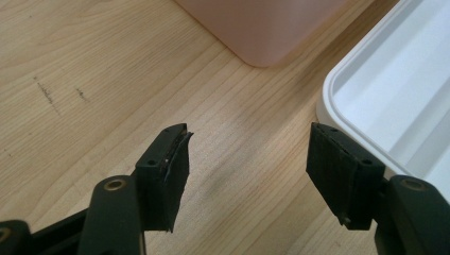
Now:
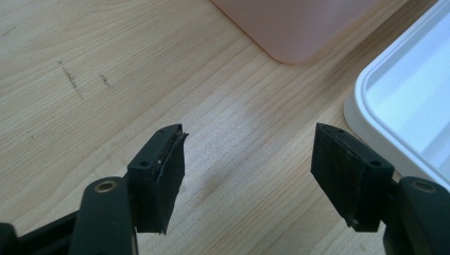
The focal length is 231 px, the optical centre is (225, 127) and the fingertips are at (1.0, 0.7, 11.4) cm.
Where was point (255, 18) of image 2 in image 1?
[224, 25]
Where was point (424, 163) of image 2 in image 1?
[392, 162]
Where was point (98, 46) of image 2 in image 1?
[72, 59]
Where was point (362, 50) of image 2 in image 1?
[333, 49]
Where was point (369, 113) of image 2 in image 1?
[337, 114]
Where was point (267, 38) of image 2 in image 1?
[238, 44]
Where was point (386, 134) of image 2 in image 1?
[354, 134]
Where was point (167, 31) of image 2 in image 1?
[141, 41]
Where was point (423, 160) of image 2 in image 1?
[391, 159]
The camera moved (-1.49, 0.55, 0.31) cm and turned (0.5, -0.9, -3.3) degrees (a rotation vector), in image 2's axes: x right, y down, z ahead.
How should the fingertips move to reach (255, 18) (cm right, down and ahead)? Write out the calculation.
In image 1: (224, 25)
Lens distortion: small
With the camera's turn undone = (224, 25) rotated by (-0.5, 0.9, 3.3) degrees = (233, 28)
Shift in x = 233 - 255 = -22 px
Pixels from centre = 233 - 225 = 8 px
Depth = (focal length * move right - pixels from centre * move ahead) / shift = (231 * (-1.49) - 8 * 0.31) / (-22) = (-344.19 - 2.48) / (-22) = -346.67 / (-22) = 15.8 cm
Right of the camera = (x - centre x) * depth / focal length = (255 - 225) * 15.8 / 231 = 2.1 cm
Down from the camera = (y - centre y) * depth / focal length = (18 - 127) * 15.8 / 231 = -7.5 cm
From the fingertips = (right, down, depth) - fingertips = (2.1, -7.5, 15.8) - (1.0, 0.7, 11.4) = (1.1, -8.2, 4.4) cm
Would the fingertips close on that exact spot? no
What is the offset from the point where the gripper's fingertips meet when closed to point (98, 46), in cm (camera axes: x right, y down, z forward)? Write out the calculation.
In image 1: (72, 59)
Lens distortion: small
With the camera's turn undone = (72, 59) rotated by (-0.5, 0.9, 3.3) degrees = (82, 53)
Shift in x = 82 - 98 = -16 px
Pixels from centre = 82 - 225 = -143 px
Depth = (focal length * move right - pixels from centre * move ahead) / shift = (231 * (-1.49) - (-143) * 0.31) / (-16) = (-344.19 - (-44.33)) / (-16) = -299.86 / (-16) = 18.7 cm
Right of the camera = (x - centre x) * depth / focal length = (98 - 225) * 18.7 / 231 = -10.3 cm
Down from the camera = (y - centre y) * depth / focal length = (46 - 127) * 18.7 / 231 = -6.6 cm
From the fingertips = (right, down, depth) - fingertips = (-10.3, -6.6, 18.7) - (1.0, 0.7, 11.4) = (-11.3, -7.3, 7.3) cm
Would the fingertips close on that exact spot? no
